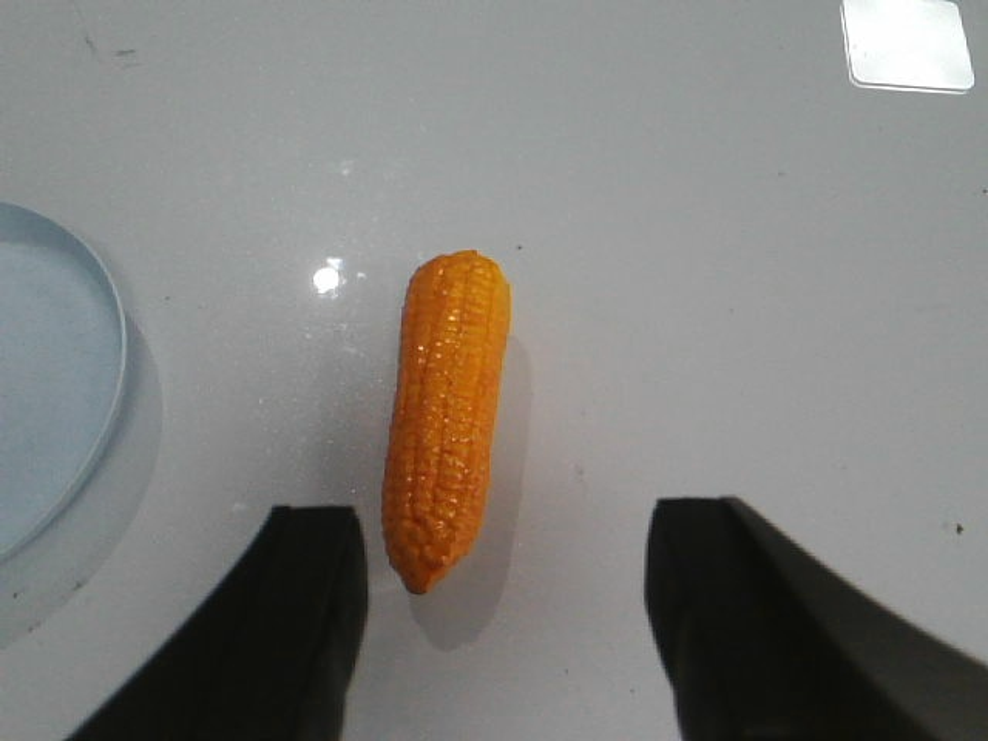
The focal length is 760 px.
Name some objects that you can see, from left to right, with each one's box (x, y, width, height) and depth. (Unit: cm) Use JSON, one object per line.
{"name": "light blue plate", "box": [0, 204, 127, 356], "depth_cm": 33.8}
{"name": "orange toy corn", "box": [383, 250, 128, 344], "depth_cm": 29.7}
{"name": "white square object", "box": [841, 0, 133, 93], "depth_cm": 41.7}

